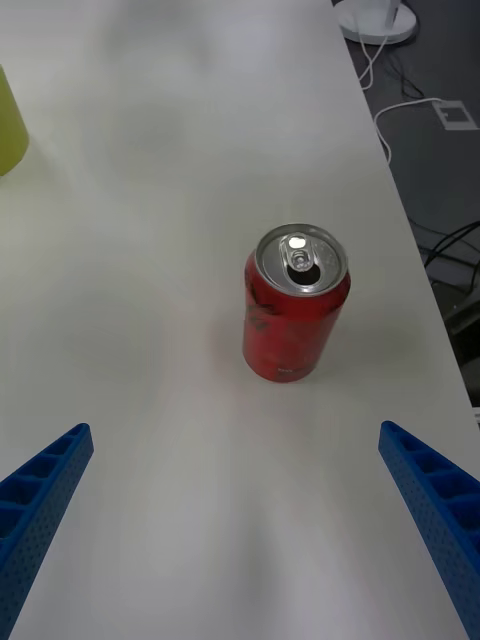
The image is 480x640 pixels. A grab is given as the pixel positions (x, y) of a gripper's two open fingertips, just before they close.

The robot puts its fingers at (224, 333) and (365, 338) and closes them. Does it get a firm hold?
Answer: No

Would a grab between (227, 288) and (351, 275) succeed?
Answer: Yes

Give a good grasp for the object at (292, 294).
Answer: [[228, 280], [359, 305]]

